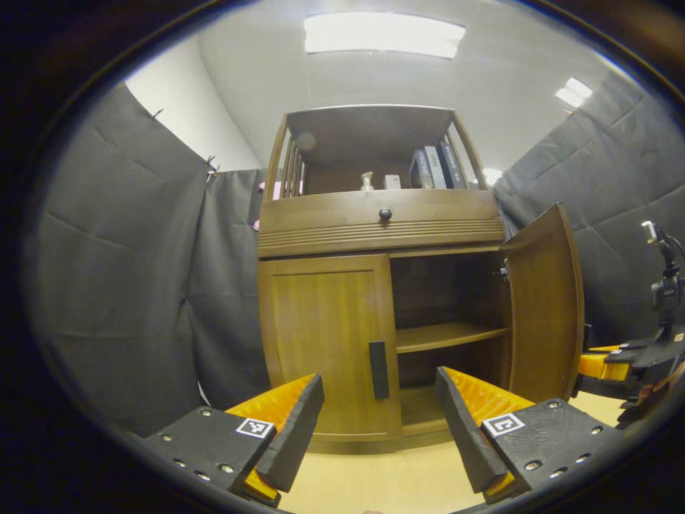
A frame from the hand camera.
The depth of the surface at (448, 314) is 0.798 metres.
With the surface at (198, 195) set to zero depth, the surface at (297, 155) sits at -0.268 metres.
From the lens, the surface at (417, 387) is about 0.710 metres away.
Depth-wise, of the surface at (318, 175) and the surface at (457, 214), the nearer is the surface at (457, 214).
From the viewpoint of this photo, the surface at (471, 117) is 1.862 metres away.
